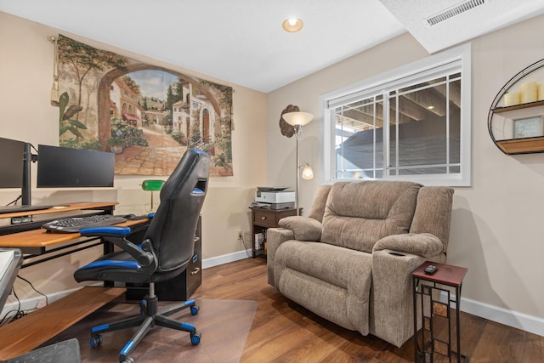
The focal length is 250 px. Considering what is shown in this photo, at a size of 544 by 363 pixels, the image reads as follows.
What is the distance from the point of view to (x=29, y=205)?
69.9 inches

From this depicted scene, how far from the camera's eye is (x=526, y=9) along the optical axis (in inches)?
66.7

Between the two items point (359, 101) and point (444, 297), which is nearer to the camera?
point (444, 297)

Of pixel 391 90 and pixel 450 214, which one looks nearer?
pixel 450 214

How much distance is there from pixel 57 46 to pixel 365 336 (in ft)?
11.3

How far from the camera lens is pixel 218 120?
10.9 feet

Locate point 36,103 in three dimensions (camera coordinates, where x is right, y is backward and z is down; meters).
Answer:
(-2.00, -2.15, -0.67)

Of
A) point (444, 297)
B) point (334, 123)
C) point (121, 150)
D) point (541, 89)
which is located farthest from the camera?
point (334, 123)

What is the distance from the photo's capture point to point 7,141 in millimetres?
1695

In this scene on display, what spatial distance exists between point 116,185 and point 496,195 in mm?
3335

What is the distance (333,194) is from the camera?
251 cm

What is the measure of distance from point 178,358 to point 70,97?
2366mm

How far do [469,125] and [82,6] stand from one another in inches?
127

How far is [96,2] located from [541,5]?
317cm

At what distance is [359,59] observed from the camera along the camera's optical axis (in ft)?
8.98

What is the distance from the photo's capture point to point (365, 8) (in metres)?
2.01

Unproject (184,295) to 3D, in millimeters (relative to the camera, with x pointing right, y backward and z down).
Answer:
(-793, -2277, 1027)

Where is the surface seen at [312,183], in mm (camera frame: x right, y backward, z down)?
(516, -3227, 22)

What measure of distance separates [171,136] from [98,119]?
71 centimetres

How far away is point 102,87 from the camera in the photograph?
8.11 feet

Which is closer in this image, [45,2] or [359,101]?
[45,2]

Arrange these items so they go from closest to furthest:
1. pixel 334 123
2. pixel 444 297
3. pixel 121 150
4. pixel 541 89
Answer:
pixel 541 89
pixel 444 297
pixel 121 150
pixel 334 123

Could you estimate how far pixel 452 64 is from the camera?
2.18 metres
